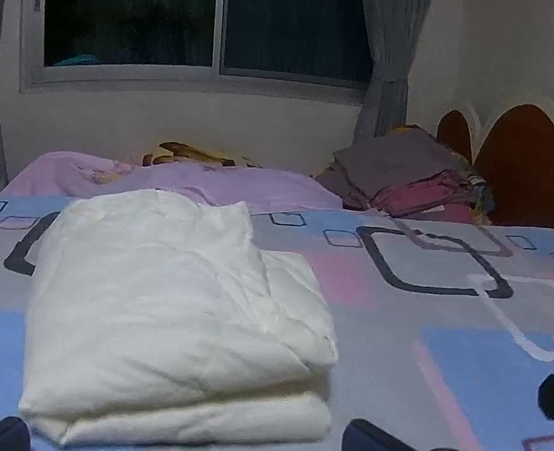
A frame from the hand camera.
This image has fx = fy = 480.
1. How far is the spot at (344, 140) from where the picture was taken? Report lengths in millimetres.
2354 millimetres
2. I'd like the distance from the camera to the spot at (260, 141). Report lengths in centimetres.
225.1 centimetres
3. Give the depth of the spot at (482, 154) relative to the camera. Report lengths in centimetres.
198.5 centimetres
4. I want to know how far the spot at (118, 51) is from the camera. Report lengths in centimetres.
201.1 centimetres
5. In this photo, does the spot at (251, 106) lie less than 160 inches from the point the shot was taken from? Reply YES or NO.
YES
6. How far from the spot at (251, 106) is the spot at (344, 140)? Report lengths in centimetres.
48.9 centimetres
